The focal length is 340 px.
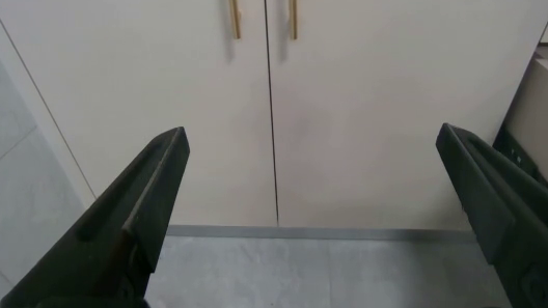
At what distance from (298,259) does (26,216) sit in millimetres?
565

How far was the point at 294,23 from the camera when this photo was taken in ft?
1.52

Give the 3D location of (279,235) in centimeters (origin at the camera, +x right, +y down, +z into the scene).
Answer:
(1.5, 21.0, 87.1)

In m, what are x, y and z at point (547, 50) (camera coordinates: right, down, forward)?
(0.417, -0.158, 0.492)

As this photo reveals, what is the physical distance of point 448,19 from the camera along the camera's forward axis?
1.532 feet

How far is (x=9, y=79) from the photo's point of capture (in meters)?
0.58

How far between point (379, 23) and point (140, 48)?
361 millimetres

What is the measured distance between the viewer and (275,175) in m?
0.68

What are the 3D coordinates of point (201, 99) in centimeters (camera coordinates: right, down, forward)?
(-12.1, -9.3, 58.0)

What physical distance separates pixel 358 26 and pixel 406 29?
7.0cm

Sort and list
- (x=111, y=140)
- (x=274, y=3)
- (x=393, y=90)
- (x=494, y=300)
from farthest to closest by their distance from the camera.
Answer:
(x=494, y=300)
(x=111, y=140)
(x=393, y=90)
(x=274, y=3)

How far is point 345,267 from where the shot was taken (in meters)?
0.81

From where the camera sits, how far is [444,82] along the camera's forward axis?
52.8 cm

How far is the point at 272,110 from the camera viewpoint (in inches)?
23.05

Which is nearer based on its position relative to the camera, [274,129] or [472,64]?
[472,64]

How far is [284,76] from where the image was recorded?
54.2cm

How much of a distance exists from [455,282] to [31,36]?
3.141 feet

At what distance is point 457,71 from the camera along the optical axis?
514 millimetres

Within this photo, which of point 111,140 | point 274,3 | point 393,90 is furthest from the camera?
point 111,140

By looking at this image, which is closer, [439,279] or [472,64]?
[472,64]

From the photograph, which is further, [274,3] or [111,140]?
[111,140]

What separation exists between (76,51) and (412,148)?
1.938 ft

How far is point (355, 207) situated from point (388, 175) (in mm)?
111
